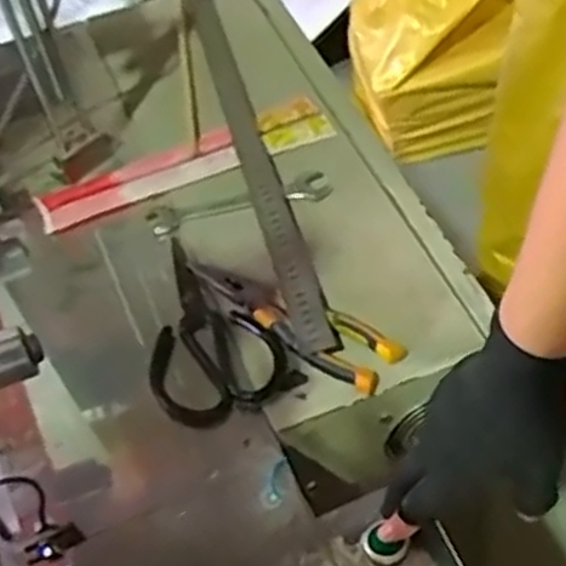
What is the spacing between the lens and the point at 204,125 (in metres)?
0.86

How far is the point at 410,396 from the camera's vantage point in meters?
0.67

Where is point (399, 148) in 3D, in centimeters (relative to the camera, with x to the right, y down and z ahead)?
(20.7, -23.2, 159.7)

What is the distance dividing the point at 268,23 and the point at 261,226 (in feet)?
1.14

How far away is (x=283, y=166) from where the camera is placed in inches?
32.52

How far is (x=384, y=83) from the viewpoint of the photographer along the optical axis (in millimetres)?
1530

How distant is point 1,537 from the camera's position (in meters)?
0.53

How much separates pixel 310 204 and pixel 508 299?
0.34m

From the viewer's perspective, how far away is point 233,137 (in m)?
0.86

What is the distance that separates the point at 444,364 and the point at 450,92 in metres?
0.98

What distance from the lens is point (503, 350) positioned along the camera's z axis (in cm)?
49.4

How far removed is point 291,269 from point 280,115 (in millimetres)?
205

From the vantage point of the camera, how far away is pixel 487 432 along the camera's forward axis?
495mm

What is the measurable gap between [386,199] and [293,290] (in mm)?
132

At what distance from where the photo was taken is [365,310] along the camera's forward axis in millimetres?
709

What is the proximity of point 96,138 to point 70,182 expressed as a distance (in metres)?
0.05

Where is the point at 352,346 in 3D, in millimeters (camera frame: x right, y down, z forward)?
(53, 48, 678)

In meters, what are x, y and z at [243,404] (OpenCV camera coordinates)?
(-0.028, 0.089, 0.660)
